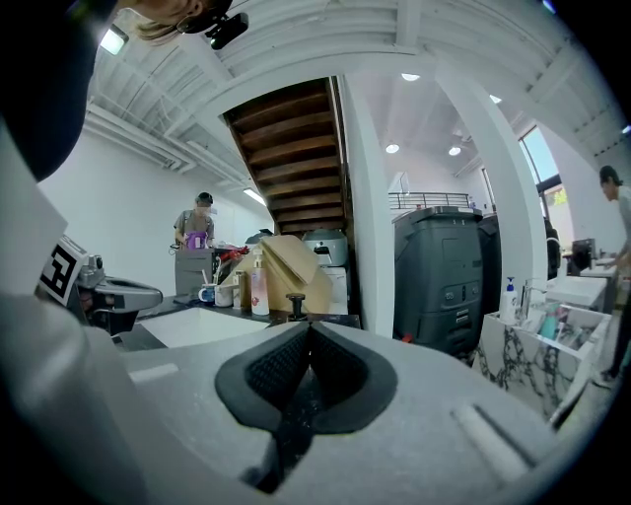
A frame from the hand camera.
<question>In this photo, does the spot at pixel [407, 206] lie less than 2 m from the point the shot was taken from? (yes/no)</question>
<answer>no</answer>
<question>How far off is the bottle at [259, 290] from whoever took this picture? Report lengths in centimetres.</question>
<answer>54.4 cm</answer>
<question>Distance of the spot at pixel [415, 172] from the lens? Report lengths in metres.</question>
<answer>4.678 m</answer>
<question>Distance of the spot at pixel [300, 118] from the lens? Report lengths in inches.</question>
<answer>53.4 in</answer>
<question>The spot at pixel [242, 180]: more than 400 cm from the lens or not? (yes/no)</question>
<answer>no</answer>
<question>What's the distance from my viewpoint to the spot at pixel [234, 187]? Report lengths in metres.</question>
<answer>2.792 m</answer>
